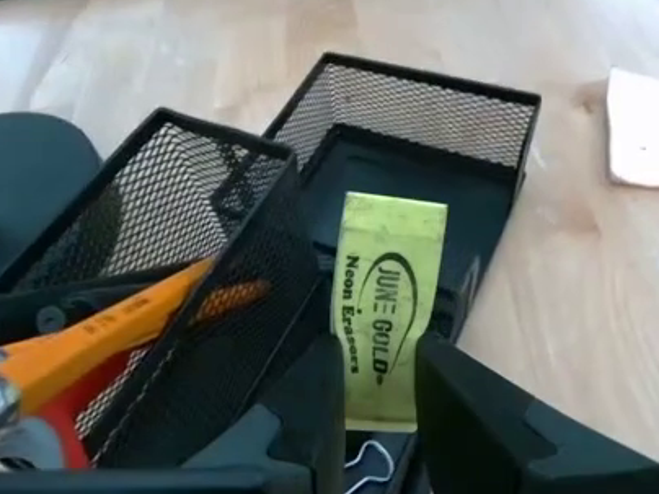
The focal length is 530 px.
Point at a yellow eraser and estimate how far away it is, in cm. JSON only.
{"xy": [387, 300], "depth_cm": 10.0}
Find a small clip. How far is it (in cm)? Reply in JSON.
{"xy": [359, 465], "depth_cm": 18.9}
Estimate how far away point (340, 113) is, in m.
0.28
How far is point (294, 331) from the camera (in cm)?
19.0
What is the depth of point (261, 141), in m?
0.15
